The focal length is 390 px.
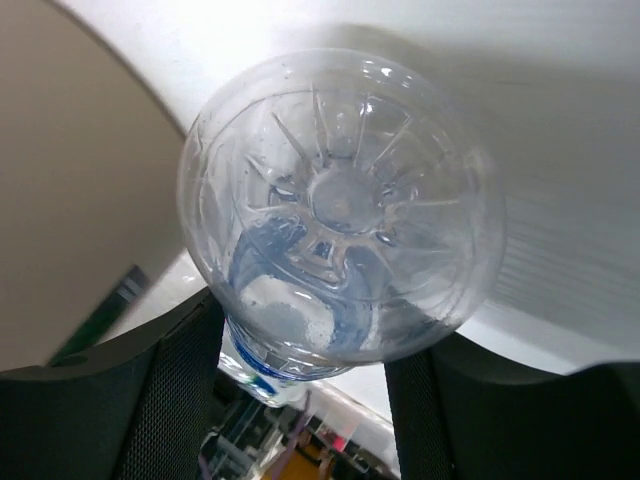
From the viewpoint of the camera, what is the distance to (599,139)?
0.078m

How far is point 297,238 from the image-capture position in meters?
0.103

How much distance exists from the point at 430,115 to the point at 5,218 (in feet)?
0.479

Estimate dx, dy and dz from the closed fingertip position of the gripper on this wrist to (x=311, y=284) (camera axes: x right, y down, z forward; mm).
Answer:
(4, -7, -49)

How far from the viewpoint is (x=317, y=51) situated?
100mm

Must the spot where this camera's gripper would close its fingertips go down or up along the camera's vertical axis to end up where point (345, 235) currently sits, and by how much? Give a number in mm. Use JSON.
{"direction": "up", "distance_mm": 19}

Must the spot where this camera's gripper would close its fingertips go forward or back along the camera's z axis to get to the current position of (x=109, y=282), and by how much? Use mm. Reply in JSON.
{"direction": "forward", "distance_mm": 23}

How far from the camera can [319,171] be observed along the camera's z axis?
106mm

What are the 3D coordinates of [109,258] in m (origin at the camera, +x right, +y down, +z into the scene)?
(-0.091, 0.005, 0.168)

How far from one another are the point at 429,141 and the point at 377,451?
2.666ft

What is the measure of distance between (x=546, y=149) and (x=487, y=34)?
2.9 centimetres

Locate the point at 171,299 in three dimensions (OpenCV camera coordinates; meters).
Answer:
(-0.151, 0.055, 0.397)

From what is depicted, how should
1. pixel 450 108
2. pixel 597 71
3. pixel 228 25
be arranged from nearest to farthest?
pixel 597 71, pixel 450 108, pixel 228 25

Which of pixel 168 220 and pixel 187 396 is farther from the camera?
pixel 168 220

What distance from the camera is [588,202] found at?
3.55 inches

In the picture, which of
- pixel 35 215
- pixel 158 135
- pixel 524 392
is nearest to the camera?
pixel 524 392

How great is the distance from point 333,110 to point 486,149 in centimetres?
4.0

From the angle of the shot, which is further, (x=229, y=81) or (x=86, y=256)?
(x=86, y=256)

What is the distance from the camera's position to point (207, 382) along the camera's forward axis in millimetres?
117

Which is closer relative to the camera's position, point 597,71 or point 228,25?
point 597,71

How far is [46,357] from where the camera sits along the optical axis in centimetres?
15.8

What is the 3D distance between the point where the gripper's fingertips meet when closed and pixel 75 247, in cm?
9.3

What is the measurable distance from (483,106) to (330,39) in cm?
4.1

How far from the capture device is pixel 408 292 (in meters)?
0.103

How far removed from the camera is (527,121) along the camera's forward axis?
84 millimetres

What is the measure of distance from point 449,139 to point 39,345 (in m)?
0.168

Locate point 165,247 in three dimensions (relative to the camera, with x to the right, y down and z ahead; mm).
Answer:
(-79, 1, 199)
